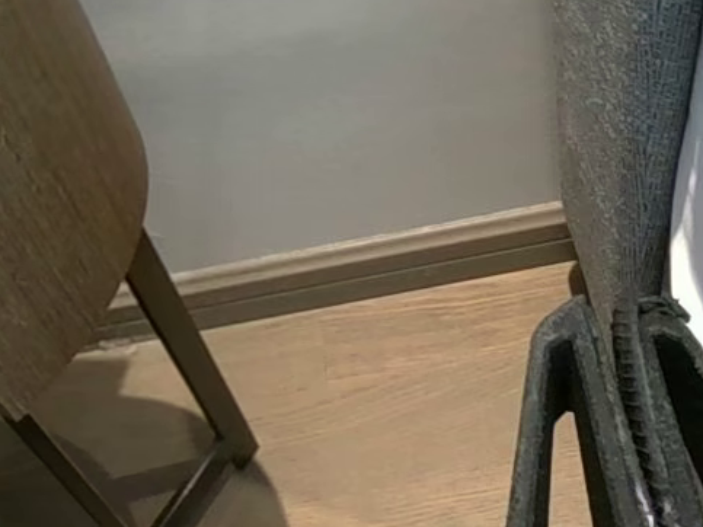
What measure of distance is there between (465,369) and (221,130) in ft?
1.05

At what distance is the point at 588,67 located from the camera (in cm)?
52.5

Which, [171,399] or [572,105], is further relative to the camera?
[171,399]

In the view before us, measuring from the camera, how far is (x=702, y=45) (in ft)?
1.27

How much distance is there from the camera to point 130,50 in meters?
0.73

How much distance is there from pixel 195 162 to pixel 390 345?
0.26m

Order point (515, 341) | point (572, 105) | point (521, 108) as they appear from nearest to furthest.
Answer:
point (572, 105) → point (521, 108) → point (515, 341)

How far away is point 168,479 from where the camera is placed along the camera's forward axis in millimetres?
892

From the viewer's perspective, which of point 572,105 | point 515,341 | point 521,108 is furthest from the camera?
point 515,341

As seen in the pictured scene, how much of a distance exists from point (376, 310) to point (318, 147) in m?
0.23

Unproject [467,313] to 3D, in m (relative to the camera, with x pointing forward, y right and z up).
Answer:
(0.941, 0.121, -0.052)

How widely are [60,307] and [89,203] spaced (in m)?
0.05

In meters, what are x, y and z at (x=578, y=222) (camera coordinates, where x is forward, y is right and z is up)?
(0.692, 0.173, 0.031)

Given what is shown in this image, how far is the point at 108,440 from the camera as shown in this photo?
3.083ft

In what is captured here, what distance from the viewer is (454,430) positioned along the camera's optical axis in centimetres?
85.4

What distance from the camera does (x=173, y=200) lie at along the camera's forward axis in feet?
2.79

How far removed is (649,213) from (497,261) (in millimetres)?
395

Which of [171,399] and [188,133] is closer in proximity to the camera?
[188,133]

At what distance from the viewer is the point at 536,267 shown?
0.88 meters

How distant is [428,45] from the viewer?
0.71 m

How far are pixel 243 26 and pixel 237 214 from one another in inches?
7.77

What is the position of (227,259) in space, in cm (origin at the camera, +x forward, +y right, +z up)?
(91.0, -11.3, 0.2)
